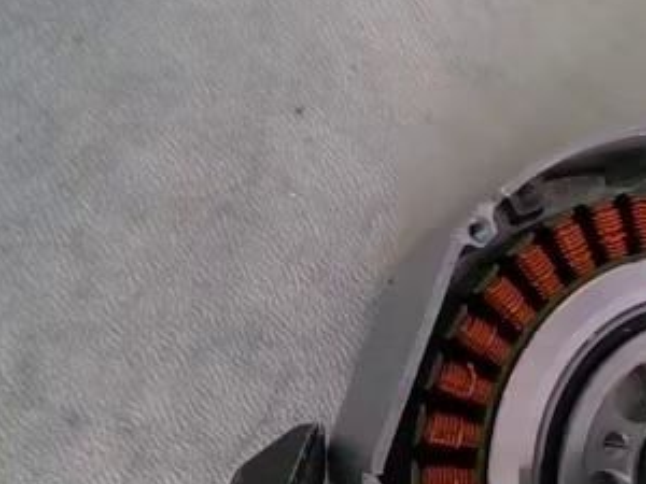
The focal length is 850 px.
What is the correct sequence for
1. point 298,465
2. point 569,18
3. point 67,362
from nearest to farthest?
point 298,465 → point 67,362 → point 569,18

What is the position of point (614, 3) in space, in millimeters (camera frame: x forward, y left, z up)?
(145, -49, 40)

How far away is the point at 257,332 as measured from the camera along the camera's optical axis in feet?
0.37

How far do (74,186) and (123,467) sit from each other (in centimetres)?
3.6

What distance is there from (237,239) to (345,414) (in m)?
0.03

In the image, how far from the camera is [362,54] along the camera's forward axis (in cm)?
12.7

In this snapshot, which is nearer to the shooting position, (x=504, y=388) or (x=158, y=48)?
(x=504, y=388)

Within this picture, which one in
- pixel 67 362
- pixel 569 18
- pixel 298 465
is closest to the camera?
pixel 298 465

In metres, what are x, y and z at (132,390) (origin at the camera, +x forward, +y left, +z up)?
(0.107, 0.024, -0.019)

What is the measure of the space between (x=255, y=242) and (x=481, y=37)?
0.163 feet

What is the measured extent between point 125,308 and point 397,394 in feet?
0.13

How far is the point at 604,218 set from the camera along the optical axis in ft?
0.34

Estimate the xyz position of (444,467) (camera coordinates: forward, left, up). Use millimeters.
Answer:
(94, -14, -26)

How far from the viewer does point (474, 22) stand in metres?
0.14

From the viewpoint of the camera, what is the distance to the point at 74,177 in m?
0.11

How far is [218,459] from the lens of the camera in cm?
10.9

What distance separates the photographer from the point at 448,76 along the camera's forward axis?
0.13 meters

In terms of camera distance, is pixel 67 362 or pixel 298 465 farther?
pixel 67 362

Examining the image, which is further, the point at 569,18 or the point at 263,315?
the point at 569,18

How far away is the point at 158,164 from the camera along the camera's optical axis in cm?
11.4

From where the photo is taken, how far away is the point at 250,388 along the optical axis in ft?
0.37

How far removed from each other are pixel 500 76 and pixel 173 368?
6.7 cm
